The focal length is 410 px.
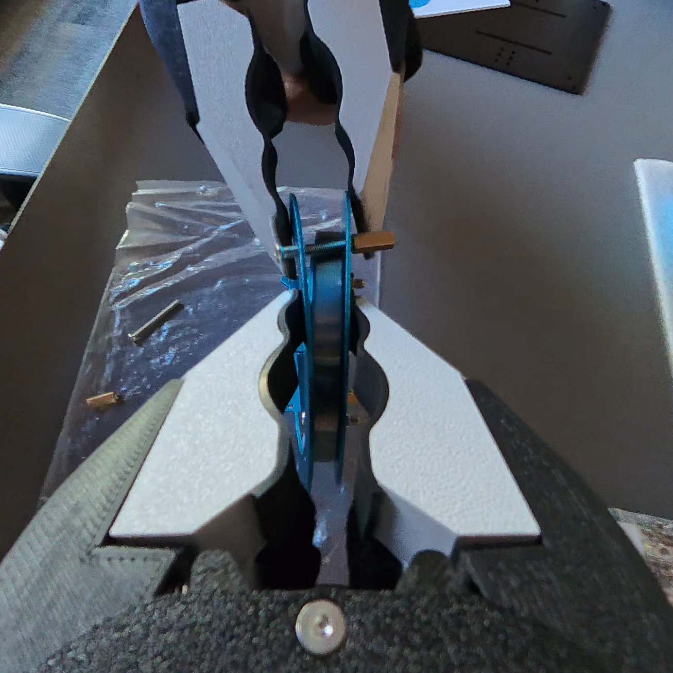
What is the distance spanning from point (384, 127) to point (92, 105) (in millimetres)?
300

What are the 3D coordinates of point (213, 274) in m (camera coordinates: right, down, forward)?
(-0.082, -0.041, 0.273)

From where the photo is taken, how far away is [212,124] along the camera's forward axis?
151mm

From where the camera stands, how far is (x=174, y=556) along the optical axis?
60mm

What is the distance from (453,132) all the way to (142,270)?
0.254 m

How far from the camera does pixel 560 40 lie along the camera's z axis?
14.60 inches

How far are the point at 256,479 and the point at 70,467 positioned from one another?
0.207 metres

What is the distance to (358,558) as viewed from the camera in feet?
0.685

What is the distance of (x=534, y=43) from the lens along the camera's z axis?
36.8cm

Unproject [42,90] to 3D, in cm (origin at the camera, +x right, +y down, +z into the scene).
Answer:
(-98.8, -82.1, 138.0)

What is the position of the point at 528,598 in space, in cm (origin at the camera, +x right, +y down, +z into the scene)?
(2.6, 3.5, 5.6)

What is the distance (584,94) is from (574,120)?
0.033 metres

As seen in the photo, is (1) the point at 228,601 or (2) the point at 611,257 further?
(2) the point at 611,257

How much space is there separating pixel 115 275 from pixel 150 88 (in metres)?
0.178

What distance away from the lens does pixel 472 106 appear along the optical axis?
340 millimetres

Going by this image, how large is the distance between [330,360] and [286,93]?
0.455ft

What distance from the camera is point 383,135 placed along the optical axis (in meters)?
0.151

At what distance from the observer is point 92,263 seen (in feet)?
0.899

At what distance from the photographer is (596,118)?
0.337 meters
